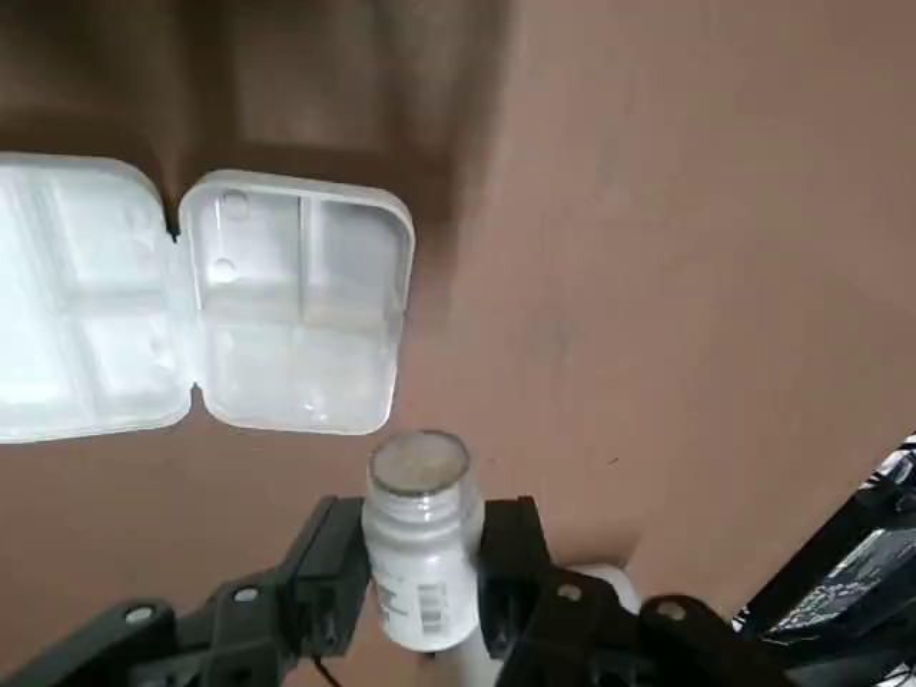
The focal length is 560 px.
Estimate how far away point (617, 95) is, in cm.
19.2
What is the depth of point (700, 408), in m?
0.318
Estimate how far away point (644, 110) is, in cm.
19.7
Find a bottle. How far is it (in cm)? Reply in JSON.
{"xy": [417, 504], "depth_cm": 11.3}
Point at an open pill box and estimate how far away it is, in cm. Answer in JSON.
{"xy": [295, 321], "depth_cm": 20.5}
